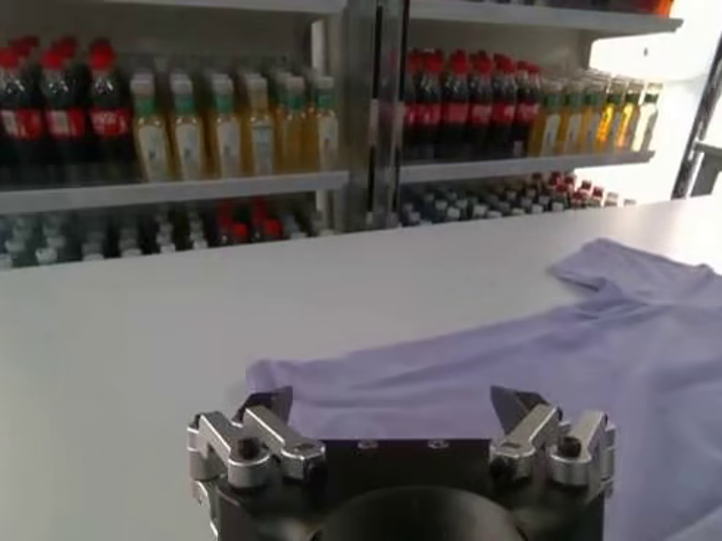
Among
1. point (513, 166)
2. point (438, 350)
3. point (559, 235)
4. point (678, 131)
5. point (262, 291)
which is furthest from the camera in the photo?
point (678, 131)

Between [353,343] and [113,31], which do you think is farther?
[113,31]

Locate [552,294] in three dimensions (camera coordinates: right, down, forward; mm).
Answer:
(191, 24, 481)

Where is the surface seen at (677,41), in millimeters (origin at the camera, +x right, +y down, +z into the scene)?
(1337, -964, 2039)

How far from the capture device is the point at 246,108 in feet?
3.347

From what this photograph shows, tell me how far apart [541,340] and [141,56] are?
1118 millimetres

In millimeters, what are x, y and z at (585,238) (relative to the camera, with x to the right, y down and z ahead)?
(288, -40, 617)

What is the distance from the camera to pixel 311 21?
1285 mm

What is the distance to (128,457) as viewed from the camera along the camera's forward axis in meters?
0.279

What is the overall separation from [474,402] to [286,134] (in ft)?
2.798

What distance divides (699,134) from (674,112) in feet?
3.423

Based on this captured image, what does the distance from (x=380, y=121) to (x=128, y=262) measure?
2.160ft

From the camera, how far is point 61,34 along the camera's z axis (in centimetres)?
109.0

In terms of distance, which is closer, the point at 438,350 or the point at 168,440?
the point at 168,440

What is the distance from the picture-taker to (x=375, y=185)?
1.060 meters

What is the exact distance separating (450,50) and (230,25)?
25.21 inches

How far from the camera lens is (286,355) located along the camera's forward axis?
1.222ft

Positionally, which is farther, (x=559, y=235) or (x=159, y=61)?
(x=159, y=61)

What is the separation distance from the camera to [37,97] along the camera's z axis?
2.860 feet

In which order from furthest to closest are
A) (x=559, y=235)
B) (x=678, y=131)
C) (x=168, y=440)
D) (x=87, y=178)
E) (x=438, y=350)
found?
(x=678, y=131) → (x=87, y=178) → (x=559, y=235) → (x=438, y=350) → (x=168, y=440)

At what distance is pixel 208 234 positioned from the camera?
116.2 centimetres

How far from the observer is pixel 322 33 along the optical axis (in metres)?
1.271

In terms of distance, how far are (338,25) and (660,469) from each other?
3.664 ft
